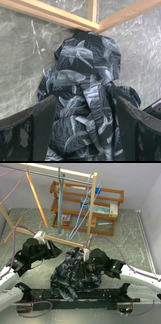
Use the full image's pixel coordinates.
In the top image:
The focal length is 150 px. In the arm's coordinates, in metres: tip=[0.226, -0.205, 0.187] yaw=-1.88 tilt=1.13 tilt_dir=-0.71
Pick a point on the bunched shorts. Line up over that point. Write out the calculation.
Bunched shorts: at (84, 67)
Spot straight below the gripper: (31, 96)
Gap right in the image ≈ 0.058 m
Gap up in the image ≈ 0.053 m
Image right, in the arm's axes = (cos(yaw), sin(yaw)) = (cos(-1.88), sin(-1.88)) = (-0.304, -0.953)
Image up, in the arm's axes = (-sin(yaw), cos(yaw)) = (0.953, -0.304)
Move = gap right · image right + gap up · image up = 0.058 · (-0.304, -0.953) + 0.053 · (0.953, -0.304) = (0.033, -0.071) m
New position = tip + move = (0.226, -0.205) + (0.033, -0.071) = (0.259, -0.276) m
Distance to move = √(0.033² + (-0.071)²) = 0.078 m
Lined up to begin with (within 0.02 m)? 0.078 ≥ 0.02, so no
